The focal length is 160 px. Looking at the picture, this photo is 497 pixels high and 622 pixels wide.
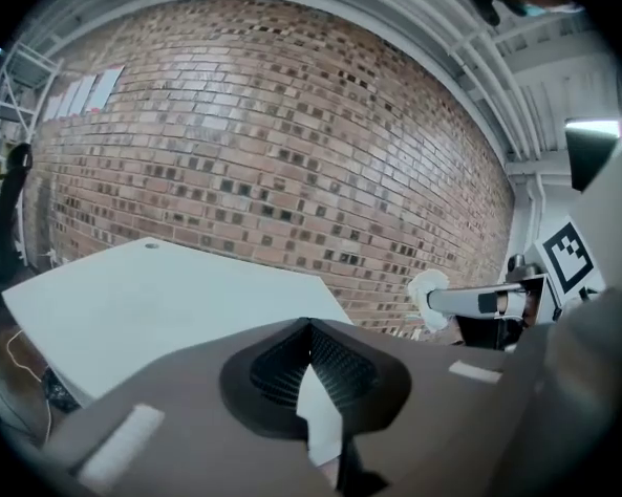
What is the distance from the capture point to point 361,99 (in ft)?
1.930

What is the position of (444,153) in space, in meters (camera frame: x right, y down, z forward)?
(0.919, -0.636, 0.787)

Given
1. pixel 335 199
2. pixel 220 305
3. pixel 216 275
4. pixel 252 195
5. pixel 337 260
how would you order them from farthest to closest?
pixel 337 260 → pixel 335 199 → pixel 252 195 → pixel 216 275 → pixel 220 305

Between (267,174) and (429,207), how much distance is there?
0.946 meters

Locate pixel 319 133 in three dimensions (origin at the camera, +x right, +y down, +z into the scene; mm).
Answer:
(39, -502, 592)

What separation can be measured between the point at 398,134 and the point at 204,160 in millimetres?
966

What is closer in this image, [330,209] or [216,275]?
[216,275]

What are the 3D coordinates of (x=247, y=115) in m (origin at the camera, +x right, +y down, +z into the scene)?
(-0.264, -0.551, 0.502)

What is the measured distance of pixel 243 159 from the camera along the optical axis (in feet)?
1.806

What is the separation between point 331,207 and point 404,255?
53.6 cm

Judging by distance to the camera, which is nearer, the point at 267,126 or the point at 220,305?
the point at 220,305

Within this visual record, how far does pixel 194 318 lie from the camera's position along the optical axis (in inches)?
10.48

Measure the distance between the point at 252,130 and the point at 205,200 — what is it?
1.149ft

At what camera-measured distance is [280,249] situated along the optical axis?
2.214ft

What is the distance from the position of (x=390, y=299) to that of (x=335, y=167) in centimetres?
82.6

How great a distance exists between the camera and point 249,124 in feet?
1.690

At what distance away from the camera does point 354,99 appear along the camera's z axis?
1.906 feet

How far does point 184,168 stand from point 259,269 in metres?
0.534

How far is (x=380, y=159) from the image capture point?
0.686 meters

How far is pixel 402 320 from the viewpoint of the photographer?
992 mm

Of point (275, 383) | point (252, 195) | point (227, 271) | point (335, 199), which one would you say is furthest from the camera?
point (335, 199)

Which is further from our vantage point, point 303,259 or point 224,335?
point 303,259

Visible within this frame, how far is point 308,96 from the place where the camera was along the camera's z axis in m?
0.536
